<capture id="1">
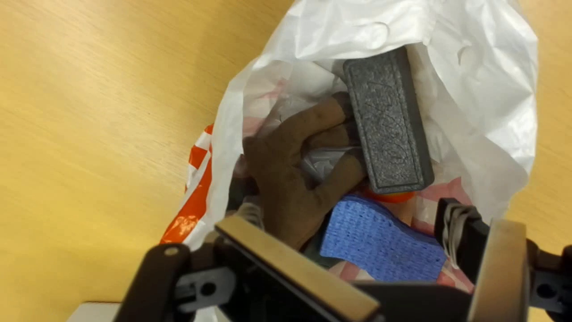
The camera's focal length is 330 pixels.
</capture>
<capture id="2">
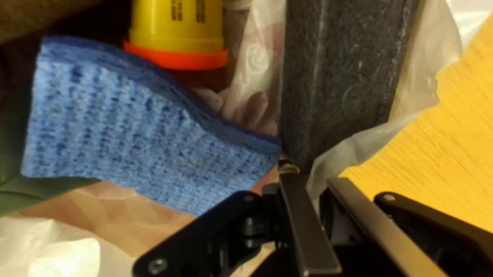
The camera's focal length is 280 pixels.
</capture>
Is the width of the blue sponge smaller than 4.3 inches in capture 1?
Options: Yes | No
Yes
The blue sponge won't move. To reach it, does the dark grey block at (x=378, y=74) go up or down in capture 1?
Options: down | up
down
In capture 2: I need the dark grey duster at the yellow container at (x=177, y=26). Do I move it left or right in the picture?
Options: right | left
left
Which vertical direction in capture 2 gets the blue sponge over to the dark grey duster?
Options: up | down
up
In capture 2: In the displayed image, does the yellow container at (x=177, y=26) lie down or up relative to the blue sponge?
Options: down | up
up
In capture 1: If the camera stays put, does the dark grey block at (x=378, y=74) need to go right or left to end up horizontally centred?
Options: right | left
left
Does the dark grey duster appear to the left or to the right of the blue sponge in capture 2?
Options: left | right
right
